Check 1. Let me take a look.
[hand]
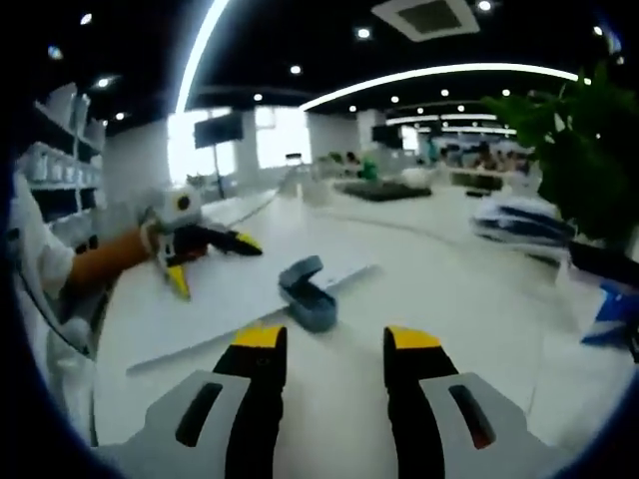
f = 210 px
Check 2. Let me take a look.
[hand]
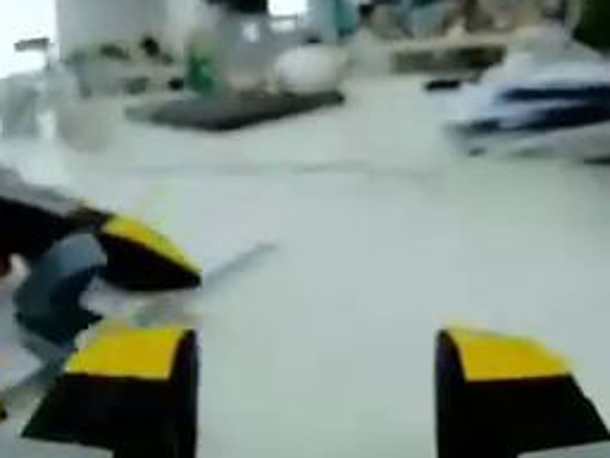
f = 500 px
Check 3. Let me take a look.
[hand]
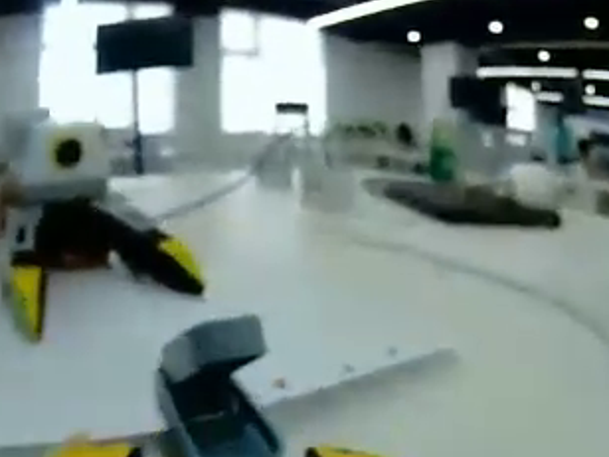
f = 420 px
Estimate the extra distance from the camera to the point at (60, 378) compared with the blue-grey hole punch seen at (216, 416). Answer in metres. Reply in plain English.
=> The point at (60, 378) is 0.04 meters farther back.
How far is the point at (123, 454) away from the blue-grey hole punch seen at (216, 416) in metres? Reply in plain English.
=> approx 0.04 meters
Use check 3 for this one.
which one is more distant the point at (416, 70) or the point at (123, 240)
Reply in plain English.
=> The point at (416, 70), I'd say.
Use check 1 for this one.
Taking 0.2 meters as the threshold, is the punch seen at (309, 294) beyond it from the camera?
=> No
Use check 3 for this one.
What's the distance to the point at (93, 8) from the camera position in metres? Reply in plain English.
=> Maybe 3.64 meters.
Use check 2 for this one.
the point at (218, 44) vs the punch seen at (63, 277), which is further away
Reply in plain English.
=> It's the point at (218, 44).
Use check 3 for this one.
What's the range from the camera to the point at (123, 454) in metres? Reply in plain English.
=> Its depth is about 0.08 meters.
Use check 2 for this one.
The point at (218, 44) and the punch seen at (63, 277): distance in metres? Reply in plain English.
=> Around 1.02 meters, point to point.
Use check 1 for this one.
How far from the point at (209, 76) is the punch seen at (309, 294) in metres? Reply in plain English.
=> Estimated: 4.22 meters.
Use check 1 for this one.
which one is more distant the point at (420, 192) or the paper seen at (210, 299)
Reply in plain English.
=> The point at (420, 192) is the more distant one.
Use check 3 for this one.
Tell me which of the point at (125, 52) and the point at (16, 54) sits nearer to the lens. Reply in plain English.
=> It's the point at (125, 52).
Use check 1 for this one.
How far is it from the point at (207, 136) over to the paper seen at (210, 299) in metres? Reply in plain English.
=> My estimate is 2.35 meters.
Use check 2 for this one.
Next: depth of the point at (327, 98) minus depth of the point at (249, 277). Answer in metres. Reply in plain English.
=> The gap is 0.49 meters.
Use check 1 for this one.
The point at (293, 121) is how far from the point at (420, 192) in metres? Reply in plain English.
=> roughly 5.04 meters
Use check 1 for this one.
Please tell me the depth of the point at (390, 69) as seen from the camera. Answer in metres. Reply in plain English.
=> The camera is 3.03 meters from the point at (390, 69).
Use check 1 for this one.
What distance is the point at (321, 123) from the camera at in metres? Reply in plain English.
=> It's about 5.10 meters away.
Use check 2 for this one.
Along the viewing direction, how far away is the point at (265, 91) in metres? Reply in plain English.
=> The point at (265, 91) sits about 0.78 meters away.
